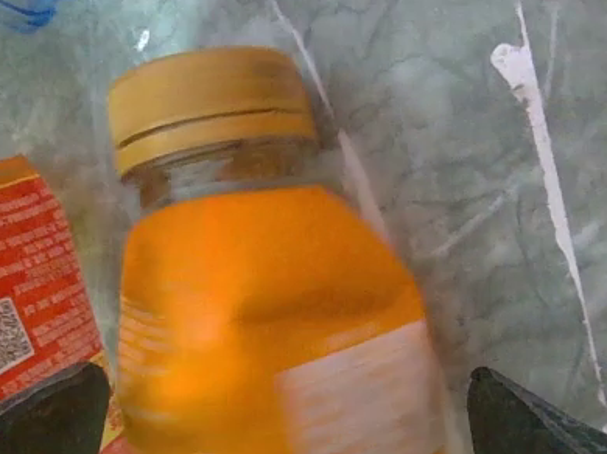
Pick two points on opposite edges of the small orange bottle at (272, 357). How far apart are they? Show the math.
Actual span: about 5.9 cm
Edges: (119, 363), (431, 351)
Span in pixels = sqrt((431 - 119)^2 + (363 - 351)^2) = 312 px
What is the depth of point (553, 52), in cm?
12.9
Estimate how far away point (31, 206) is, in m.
0.159
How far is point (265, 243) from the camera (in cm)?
11.8
